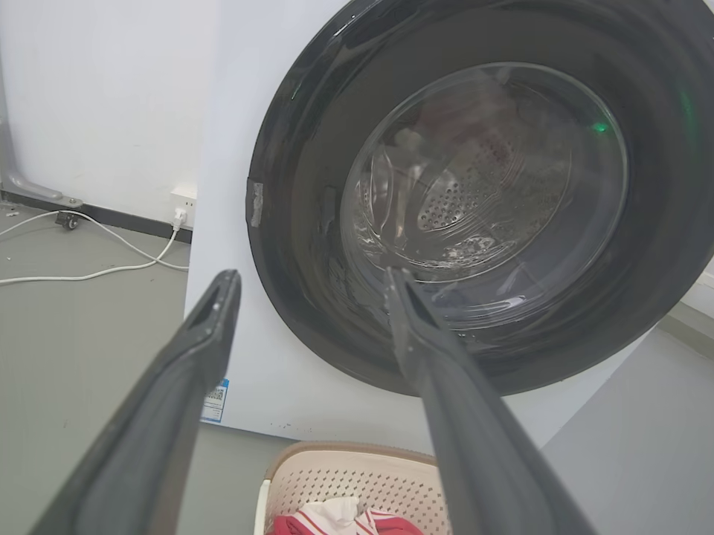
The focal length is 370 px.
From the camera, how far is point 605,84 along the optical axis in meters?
0.350

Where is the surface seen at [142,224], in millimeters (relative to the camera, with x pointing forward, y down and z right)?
(1061, -134, -661)

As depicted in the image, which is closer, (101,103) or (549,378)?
(549,378)

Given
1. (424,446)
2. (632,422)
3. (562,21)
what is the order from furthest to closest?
(632,422)
(424,446)
(562,21)

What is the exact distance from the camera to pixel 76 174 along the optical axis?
96.7cm

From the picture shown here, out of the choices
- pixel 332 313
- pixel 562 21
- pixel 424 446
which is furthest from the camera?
pixel 424 446

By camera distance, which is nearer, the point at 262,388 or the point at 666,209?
the point at 666,209

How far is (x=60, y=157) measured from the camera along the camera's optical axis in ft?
3.063

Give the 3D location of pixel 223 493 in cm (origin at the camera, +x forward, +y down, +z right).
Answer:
(54.9, 34.8, -20.6)

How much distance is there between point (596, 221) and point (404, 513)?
1.641 feet

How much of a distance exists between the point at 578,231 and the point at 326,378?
1.264 ft

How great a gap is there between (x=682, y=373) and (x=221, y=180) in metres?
1.572

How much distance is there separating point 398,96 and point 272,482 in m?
0.475

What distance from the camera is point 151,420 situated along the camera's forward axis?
0.061 m

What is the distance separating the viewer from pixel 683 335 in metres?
1.516

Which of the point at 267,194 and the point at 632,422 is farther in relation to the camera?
the point at 632,422

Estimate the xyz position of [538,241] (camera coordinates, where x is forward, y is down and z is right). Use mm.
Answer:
(494, -35, 232)

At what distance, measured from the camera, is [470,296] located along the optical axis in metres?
0.519

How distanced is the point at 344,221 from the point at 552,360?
1.055 ft

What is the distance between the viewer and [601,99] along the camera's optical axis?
0.360 meters

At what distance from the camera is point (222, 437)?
621 millimetres

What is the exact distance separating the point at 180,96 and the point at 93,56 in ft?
0.725

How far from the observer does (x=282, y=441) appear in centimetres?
64.8
